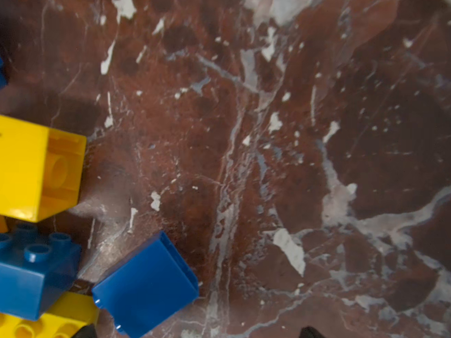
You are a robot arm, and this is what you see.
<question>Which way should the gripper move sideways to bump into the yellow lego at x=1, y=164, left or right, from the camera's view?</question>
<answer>left</answer>
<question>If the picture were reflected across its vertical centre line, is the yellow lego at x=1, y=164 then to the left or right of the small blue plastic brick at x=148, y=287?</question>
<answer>right</answer>
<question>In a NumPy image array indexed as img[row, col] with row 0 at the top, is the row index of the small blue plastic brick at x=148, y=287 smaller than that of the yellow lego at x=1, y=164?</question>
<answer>no</answer>
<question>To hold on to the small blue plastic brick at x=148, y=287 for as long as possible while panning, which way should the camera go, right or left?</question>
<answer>left</answer>
